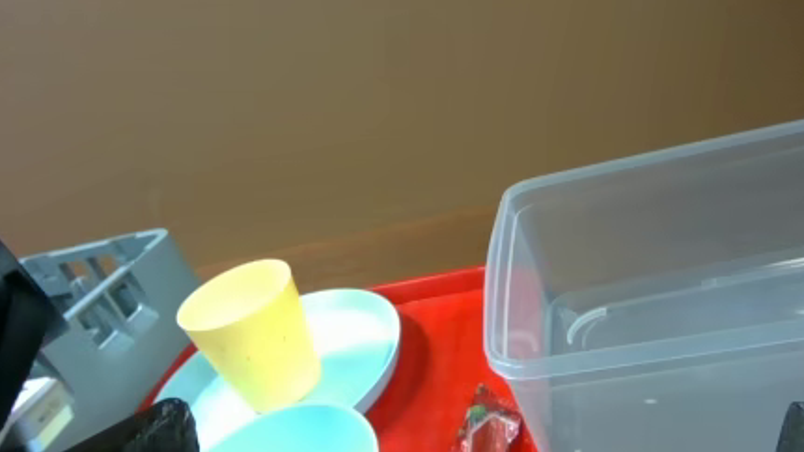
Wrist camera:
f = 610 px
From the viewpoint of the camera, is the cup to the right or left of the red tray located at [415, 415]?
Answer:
left
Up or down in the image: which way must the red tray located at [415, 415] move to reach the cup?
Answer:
up
